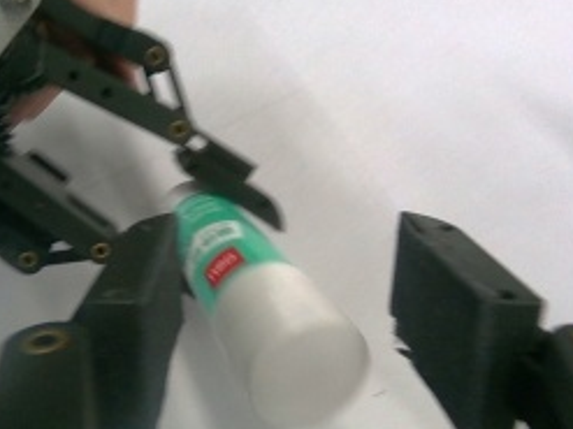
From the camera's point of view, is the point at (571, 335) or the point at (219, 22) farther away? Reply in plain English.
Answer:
As for the point at (219, 22) and the point at (571, 335), the farther away is the point at (219, 22).
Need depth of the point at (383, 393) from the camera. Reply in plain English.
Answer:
The point at (383, 393) has a depth from the camera of 0.178 m.
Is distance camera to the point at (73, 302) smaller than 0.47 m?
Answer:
yes
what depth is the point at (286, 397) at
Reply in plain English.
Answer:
The point at (286, 397) lies at roughly 0.107 m from the camera.
